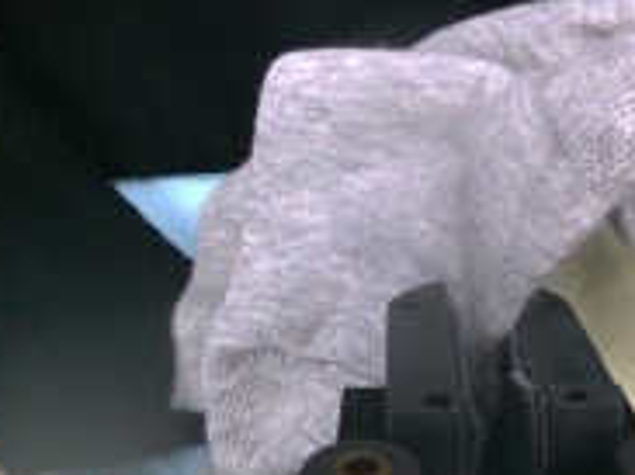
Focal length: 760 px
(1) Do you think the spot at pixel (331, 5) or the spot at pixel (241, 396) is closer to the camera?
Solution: spot at pixel (241, 396)
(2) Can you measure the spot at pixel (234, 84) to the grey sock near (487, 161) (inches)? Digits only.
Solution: 4.0
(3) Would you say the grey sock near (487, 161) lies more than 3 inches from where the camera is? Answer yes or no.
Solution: Yes
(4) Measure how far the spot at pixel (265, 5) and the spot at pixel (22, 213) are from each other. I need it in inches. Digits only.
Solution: 3.0
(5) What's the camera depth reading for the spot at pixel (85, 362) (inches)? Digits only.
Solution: 6.6
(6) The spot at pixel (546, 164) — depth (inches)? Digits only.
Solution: 3.7
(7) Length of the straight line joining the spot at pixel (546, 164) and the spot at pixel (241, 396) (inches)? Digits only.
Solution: 2.7
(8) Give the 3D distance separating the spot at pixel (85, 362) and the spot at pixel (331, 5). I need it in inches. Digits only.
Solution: 3.9
